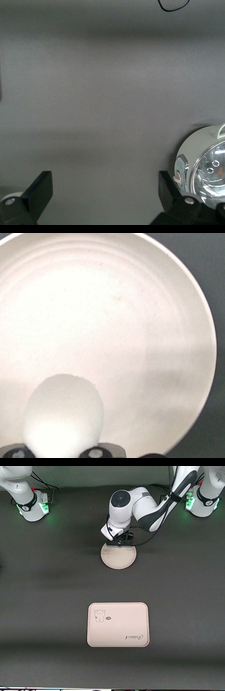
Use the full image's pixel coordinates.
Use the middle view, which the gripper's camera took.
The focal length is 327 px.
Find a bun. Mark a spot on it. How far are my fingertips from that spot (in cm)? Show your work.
Where the fingertips would meet: at (66, 445), depth ≈ 16.4 cm
Bun: at (63, 423), depth ≈ 12.5 cm
Forward = object depth - fingertip depth = 12.5 - 16.4 = -3.9 cm
Right of the fingertips ≈ 0.1 cm
Down from the fingertips ≈ -2.3 cm
Straight-line distance = √(forward² + right² + down²) = √((-3.9)² + 0.1² + (-2.3)²) = 4.5 cm
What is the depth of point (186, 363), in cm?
24.7
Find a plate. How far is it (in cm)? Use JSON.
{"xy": [77, 326], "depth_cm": 25.2}
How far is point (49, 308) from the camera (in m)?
0.248
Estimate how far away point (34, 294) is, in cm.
24.2
